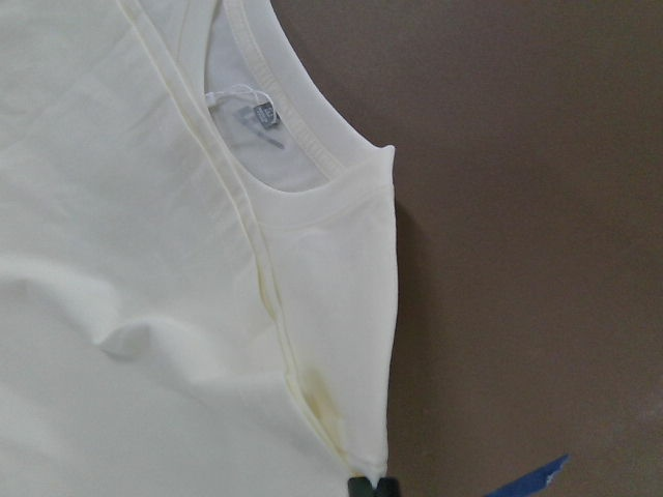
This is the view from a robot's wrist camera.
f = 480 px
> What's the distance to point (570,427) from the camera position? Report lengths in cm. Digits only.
24.7
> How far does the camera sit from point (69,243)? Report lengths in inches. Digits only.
12.3
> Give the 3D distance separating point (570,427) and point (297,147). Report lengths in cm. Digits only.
20.9
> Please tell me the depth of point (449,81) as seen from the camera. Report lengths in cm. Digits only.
25.9
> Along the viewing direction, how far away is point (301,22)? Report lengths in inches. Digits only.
11.0
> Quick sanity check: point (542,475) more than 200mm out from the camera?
yep
